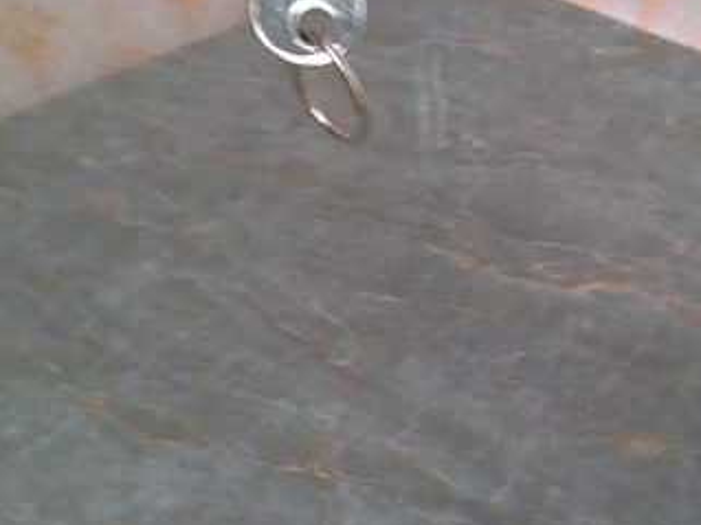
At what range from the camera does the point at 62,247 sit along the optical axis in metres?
0.560

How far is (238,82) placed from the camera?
70.3cm

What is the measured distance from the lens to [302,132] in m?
0.634

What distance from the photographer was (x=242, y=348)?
0.468 metres

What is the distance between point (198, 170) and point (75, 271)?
11.6 cm

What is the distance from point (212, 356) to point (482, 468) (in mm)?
161

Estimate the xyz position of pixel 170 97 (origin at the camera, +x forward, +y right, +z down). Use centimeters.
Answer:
(69.9, -13.7, -12.7)

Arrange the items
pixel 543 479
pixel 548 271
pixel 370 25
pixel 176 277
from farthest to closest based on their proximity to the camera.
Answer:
pixel 370 25, pixel 176 277, pixel 548 271, pixel 543 479

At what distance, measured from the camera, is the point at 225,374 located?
453 mm

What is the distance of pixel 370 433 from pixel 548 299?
0.129 meters

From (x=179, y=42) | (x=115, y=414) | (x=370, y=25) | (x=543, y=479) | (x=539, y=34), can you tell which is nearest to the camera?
(x=543, y=479)

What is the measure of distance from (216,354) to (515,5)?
0.458 m

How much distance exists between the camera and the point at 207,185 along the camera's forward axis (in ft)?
1.949

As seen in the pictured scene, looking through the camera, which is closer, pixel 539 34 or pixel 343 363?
pixel 343 363

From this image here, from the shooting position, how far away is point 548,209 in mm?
526

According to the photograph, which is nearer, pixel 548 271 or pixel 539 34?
pixel 548 271

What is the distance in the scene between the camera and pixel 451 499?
0.374 metres

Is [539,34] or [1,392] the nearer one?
[1,392]

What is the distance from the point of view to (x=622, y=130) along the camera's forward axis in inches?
23.05

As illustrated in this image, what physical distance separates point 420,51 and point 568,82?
0.129m

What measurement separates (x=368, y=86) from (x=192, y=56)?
0.546ft

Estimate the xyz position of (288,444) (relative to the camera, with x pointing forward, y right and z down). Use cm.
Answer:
(41.1, -2.9, 8.7)

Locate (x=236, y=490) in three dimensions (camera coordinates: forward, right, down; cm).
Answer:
(39.5, -5.1, 10.4)
